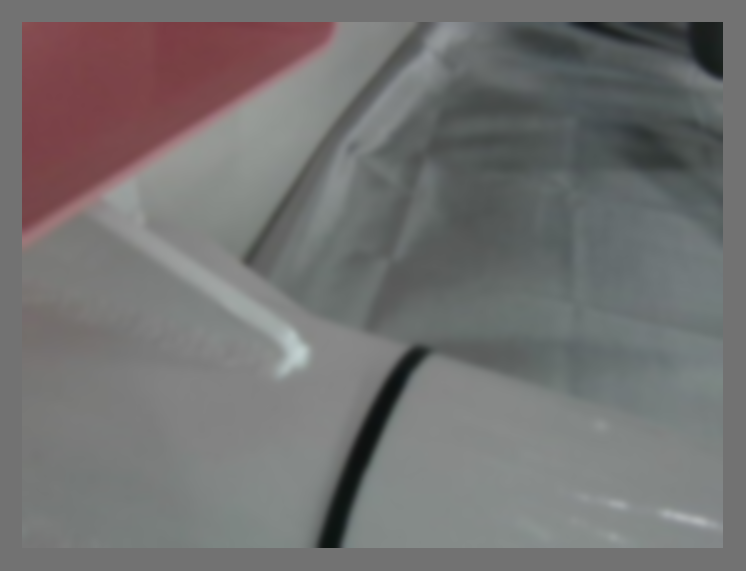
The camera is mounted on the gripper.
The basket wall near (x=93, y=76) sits 11 inches from the camera.
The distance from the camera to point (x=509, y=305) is 25 inches.
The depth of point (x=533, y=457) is 9 inches.
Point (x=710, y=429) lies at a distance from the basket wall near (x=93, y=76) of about 21 inches.
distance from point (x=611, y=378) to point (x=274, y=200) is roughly 14 inches
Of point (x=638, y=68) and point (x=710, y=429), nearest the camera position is point (x=710, y=429).
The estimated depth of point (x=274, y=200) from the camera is 25 inches.
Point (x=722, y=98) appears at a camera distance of 42 inches.
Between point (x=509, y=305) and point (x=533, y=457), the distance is 16 inches.
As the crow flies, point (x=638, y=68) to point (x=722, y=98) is 6 inches.
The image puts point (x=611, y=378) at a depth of 23 inches.
